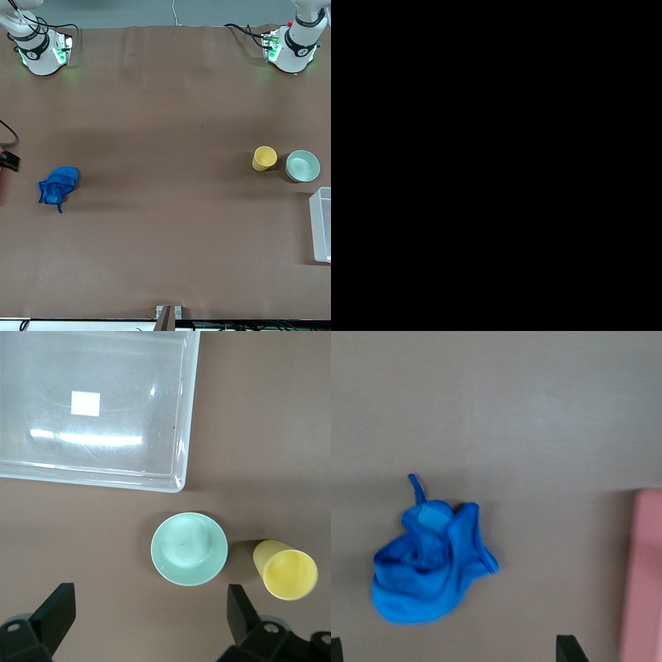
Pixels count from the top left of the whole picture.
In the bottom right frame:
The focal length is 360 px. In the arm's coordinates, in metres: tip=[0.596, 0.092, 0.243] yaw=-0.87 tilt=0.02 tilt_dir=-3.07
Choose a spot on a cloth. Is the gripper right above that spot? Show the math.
Cloth: pixel (420, 586)
Where the gripper would land: (463, 539)
Offset right in the picture ≈ -0.047 m
Offset up in the picture ≈ -0.048 m
Picture right, in the arm's axes = (cos(yaw), sin(yaw)) = (cos(-0.87), sin(-0.87)) = (0.645, -0.764)
Picture up, in the arm's axes = (-sin(yaw), cos(yaw)) = (0.764, 0.645)
Move = offset right · picture right + offset up · picture up = -0.047 · (0.645, -0.764) + (-0.048) · (0.764, 0.645) = (-0.067, 0.005) m
Goal = tip + move = (0.596, 0.092) + (-0.067, 0.005) = (0.529, 0.097) m
Length of the move = √((-0.067)² + 0.005²) = 0.067 m
Lined up (within 0.02 m)? 0.067 ≥ 0.02, so no
